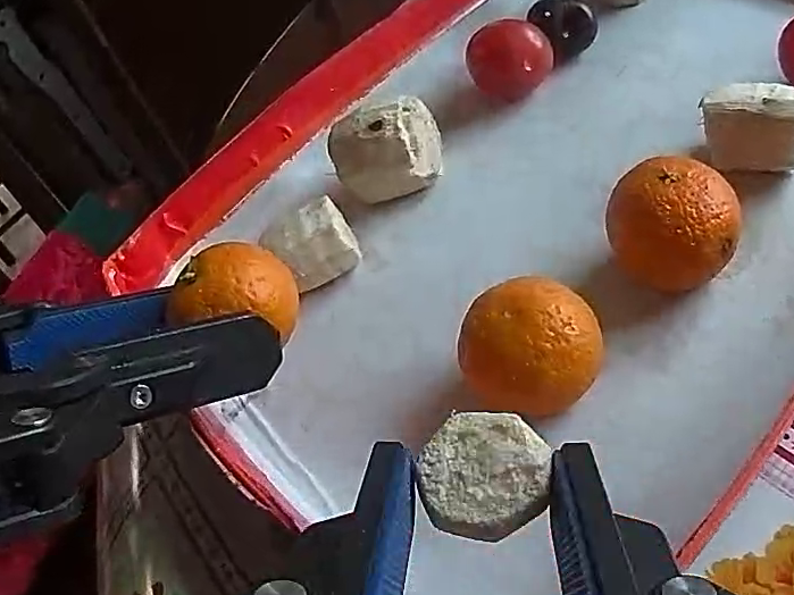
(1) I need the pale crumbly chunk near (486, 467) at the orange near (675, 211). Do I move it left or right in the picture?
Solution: right
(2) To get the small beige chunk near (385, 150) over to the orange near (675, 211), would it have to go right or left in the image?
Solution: right
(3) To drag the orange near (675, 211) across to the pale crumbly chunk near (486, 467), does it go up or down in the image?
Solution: down
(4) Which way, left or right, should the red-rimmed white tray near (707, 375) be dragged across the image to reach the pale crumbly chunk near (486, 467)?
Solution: left
